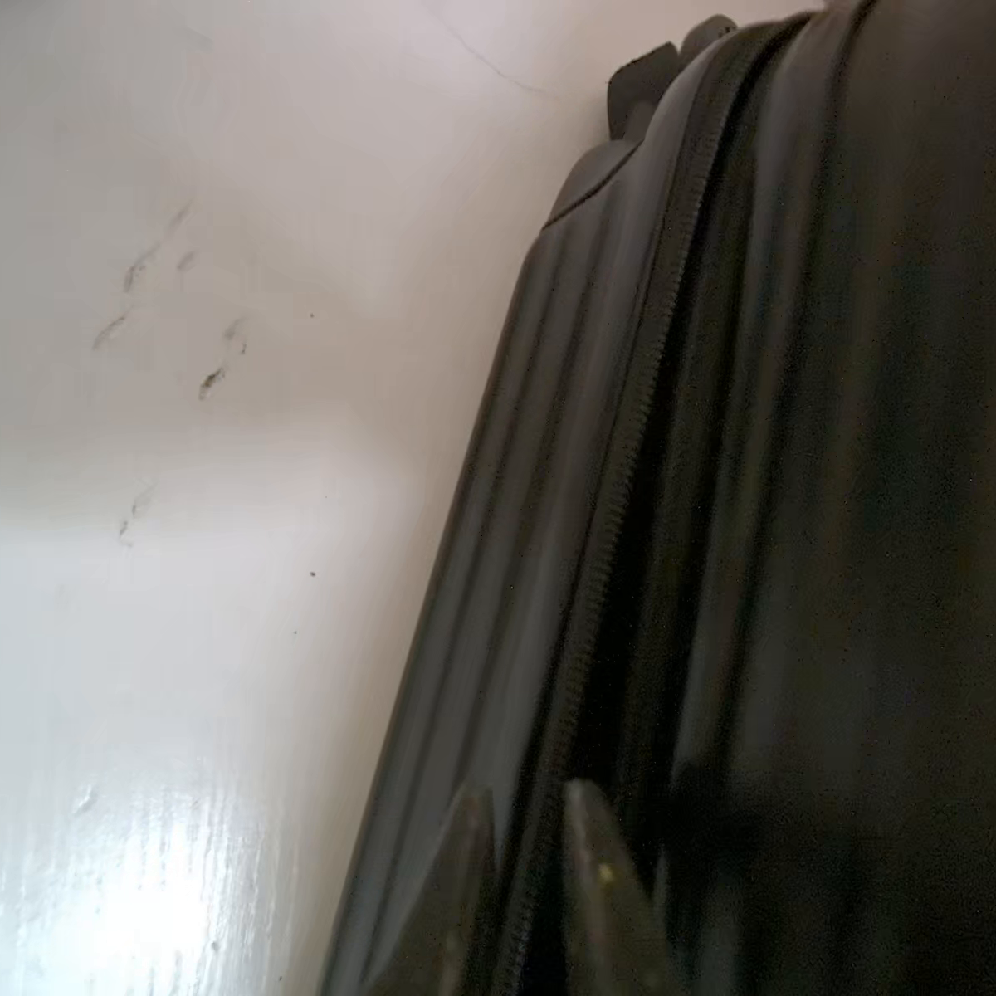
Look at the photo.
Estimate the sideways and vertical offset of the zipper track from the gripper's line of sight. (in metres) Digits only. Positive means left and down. (-0.040, -0.105)
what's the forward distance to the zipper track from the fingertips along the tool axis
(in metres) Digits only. 0.079
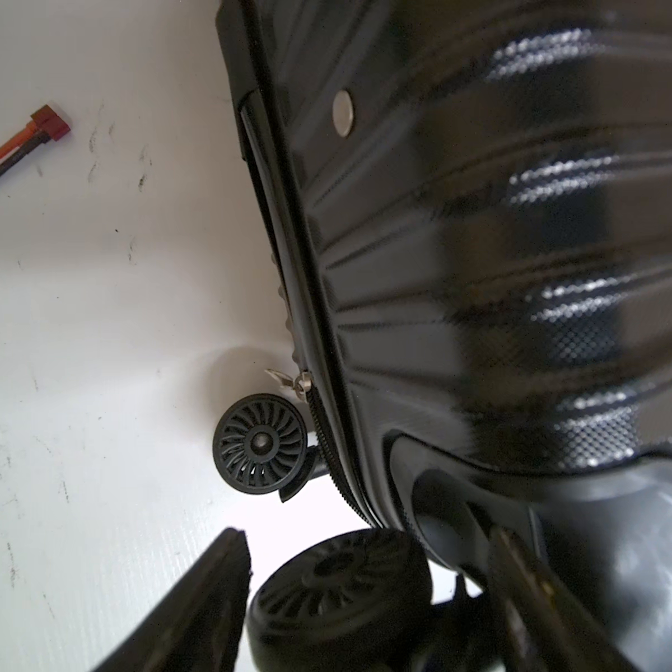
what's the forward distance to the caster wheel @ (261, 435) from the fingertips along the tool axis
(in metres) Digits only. 0.113
